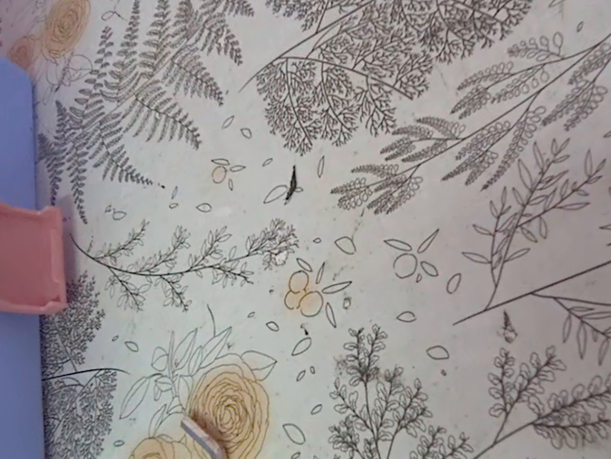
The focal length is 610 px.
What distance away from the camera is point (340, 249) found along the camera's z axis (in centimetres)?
21.5

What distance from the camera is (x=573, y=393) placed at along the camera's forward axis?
162 mm

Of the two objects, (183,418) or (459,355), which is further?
(183,418)

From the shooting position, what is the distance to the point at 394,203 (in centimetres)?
20.9

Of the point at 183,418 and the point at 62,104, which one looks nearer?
the point at 183,418

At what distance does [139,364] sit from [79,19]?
191 mm

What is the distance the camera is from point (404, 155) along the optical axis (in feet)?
0.696

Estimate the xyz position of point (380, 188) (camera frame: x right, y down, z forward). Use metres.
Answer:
(0.026, -0.012, 0.214)

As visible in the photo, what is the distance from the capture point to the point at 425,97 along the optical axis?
214mm

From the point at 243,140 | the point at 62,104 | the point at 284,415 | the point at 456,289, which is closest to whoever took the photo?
the point at 456,289

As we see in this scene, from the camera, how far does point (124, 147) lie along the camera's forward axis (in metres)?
0.297

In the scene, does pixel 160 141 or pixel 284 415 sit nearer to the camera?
pixel 284 415

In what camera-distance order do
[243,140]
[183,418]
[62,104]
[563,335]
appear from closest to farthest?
[563,335] → [183,418] → [243,140] → [62,104]

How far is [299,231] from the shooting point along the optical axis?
227 mm

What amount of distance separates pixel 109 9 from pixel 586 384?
28.7 centimetres

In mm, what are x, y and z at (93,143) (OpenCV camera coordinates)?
(-104, -38, 311)

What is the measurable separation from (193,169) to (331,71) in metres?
0.072

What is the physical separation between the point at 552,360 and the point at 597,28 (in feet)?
0.310

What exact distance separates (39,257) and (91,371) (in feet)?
0.187

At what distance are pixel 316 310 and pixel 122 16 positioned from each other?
195 millimetres

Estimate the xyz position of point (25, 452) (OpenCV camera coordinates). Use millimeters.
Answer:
(-118, 88, 254)

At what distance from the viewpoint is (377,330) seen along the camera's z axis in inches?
7.83

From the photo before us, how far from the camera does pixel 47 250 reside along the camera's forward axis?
289 mm
